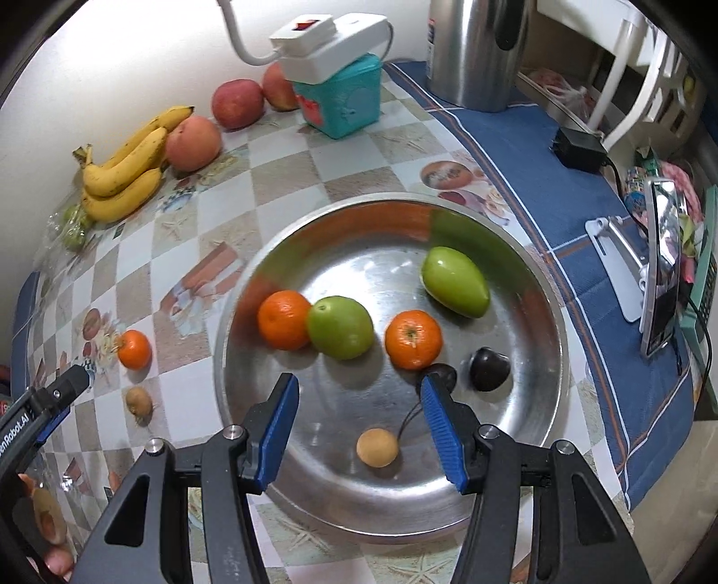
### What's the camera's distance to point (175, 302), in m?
0.21

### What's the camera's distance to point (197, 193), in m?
0.25

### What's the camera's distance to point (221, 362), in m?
0.16

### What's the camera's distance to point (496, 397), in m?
0.16

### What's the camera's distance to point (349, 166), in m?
0.24

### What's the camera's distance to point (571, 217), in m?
0.20

